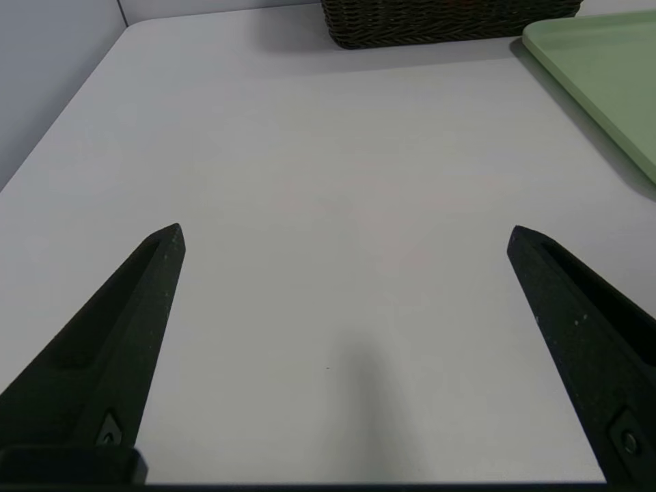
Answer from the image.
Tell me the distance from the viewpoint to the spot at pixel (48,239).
27.4 centimetres
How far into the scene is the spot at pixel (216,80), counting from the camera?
41.7 centimetres
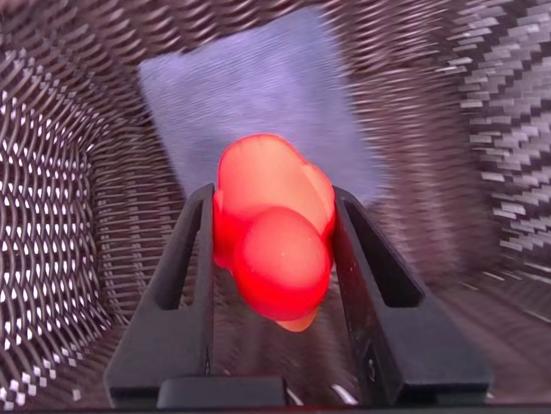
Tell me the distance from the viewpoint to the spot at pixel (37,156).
19.6 centimetres
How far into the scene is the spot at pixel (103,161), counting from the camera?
23.6 centimetres
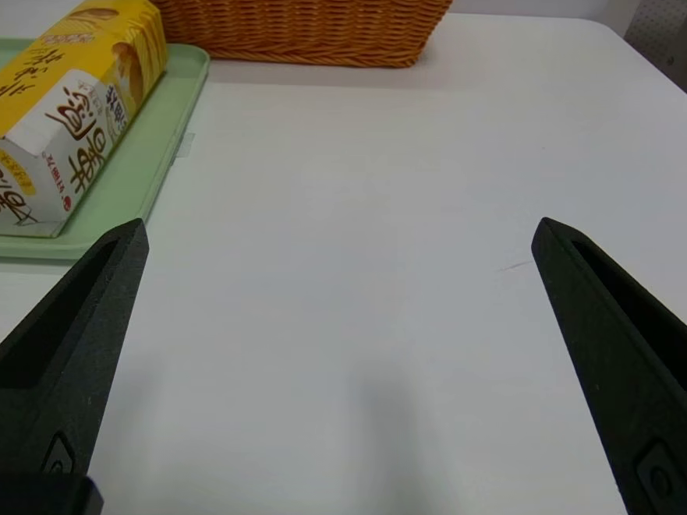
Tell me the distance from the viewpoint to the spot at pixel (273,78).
42.2 centimetres
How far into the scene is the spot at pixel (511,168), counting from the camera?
34.8 centimetres
